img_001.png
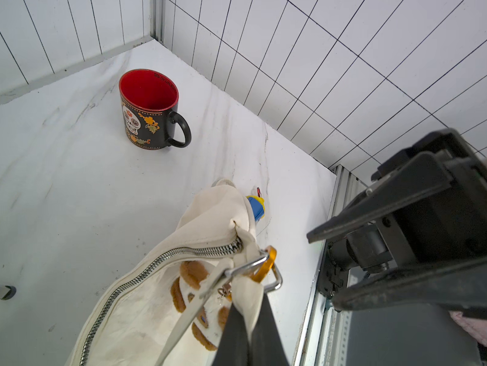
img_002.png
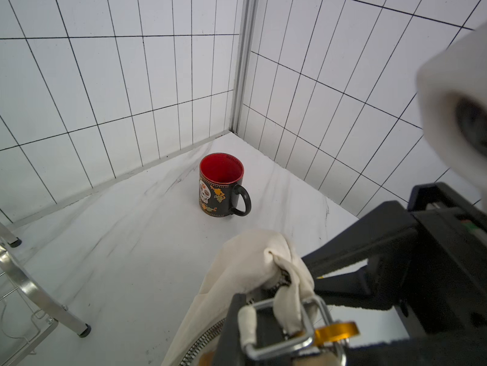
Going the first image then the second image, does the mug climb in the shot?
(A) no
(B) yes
A
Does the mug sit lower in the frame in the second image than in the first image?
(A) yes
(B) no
A
